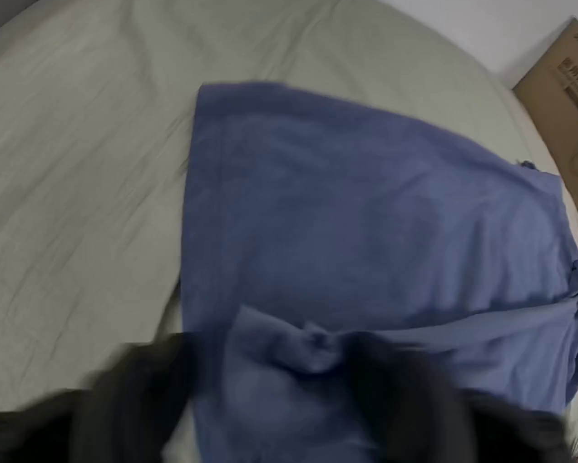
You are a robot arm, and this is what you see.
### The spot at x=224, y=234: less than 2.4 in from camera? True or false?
false

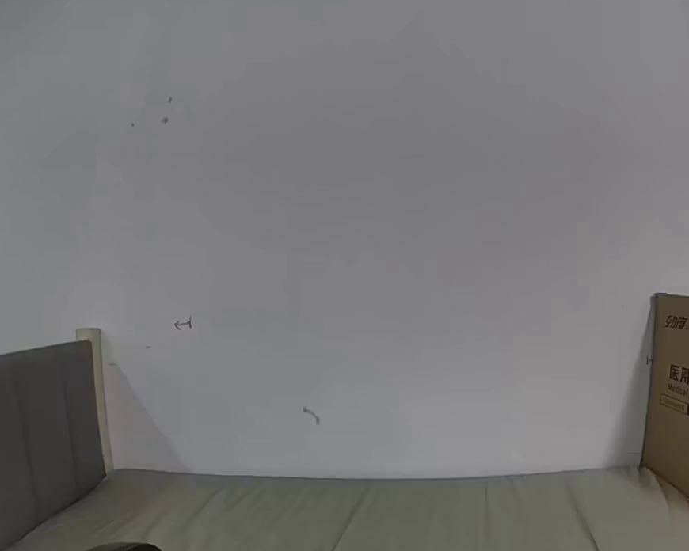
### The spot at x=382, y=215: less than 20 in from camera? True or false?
false

